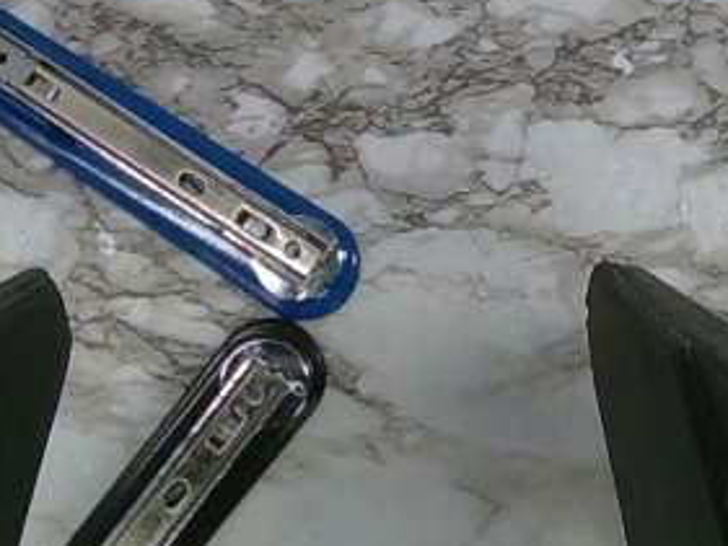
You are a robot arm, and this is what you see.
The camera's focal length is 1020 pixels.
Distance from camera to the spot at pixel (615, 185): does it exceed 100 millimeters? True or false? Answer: true
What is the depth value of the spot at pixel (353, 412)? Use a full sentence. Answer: From the look of it, the spot at pixel (353, 412) is 342 millimeters from the camera.
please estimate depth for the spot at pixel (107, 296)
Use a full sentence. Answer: From the viewpoint of this photo, the spot at pixel (107, 296) is 335 millimeters away.
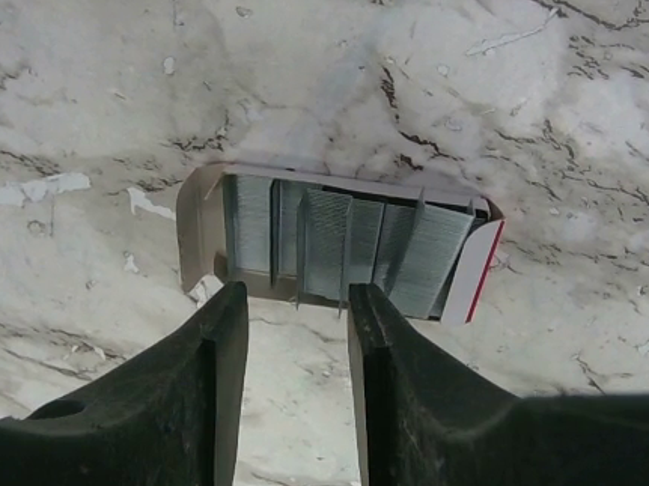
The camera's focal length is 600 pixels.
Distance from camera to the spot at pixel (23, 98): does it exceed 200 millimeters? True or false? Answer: false
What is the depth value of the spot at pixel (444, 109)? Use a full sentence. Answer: From the look of it, the spot at pixel (444, 109) is 138 millimeters from the camera.
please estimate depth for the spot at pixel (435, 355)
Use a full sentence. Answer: From the viewpoint of this photo, the spot at pixel (435, 355) is 95 millimeters away.
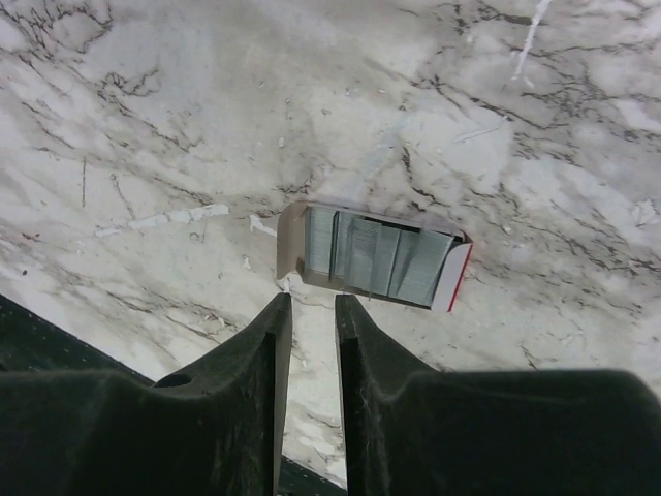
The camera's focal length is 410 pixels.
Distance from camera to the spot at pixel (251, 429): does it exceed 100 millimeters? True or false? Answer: false
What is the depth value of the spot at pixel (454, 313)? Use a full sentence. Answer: From the look of it, the spot at pixel (454, 313) is 195 millimeters from the camera.
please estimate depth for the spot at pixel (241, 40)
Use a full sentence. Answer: From the viewpoint of this photo, the spot at pixel (241, 40) is 153 millimeters away.
